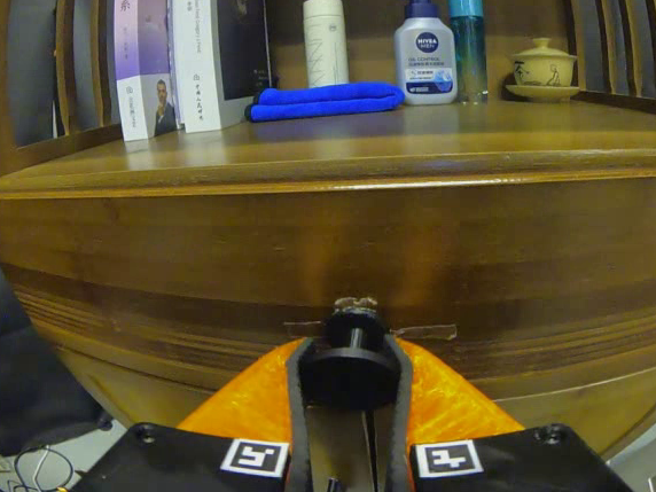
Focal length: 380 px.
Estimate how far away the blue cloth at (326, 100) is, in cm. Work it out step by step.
Physical size: about 13.3 cm
Edge pixels: (250, 106), (403, 95)
Size in pixels = sqrt((403 - 250)^2 + (106 - 95)^2) = 153 px
Distance = focal length * physical size / size in pixels = 380 * 13.3 / 153 = 33.0 cm
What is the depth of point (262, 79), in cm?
38.6
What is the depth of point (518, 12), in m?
0.404
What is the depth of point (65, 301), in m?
0.177
